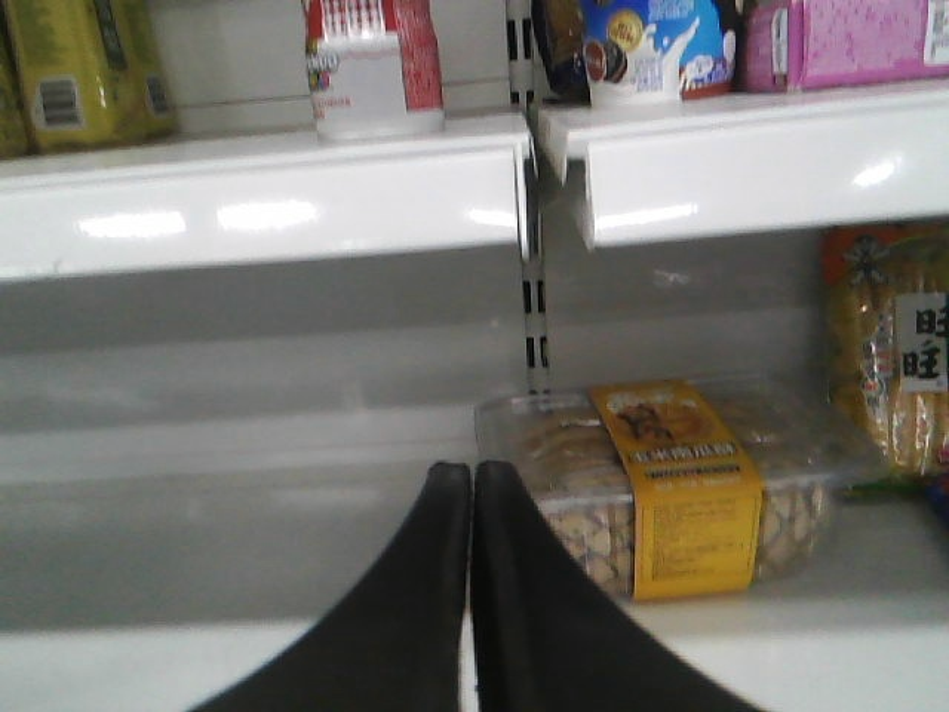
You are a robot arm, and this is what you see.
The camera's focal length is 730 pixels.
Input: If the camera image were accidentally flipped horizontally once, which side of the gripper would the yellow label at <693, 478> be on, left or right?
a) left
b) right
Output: a
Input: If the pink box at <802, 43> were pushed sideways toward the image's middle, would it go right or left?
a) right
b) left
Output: b
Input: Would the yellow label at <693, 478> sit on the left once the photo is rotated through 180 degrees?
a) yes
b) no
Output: a
